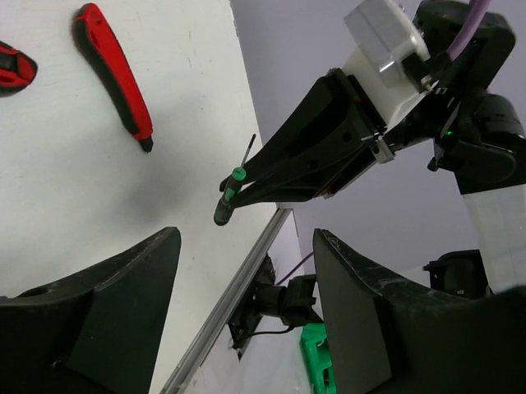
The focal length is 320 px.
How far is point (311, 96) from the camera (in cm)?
23.3
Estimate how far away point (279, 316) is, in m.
0.614
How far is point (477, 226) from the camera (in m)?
0.337
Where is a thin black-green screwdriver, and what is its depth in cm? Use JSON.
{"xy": [223, 213], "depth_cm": 27.0}
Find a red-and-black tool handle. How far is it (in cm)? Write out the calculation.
Position in the image: (95, 40)
Opposite edges: (104, 85), (131, 70)
Apparent span = sqrt((131 - 104)**2 + (85 - 70)**2) = 31 px
Real span ~ 3.3 cm
Depth = focal length * real span / apparent span = 320 * 3.3 / 31 = 34.1 cm
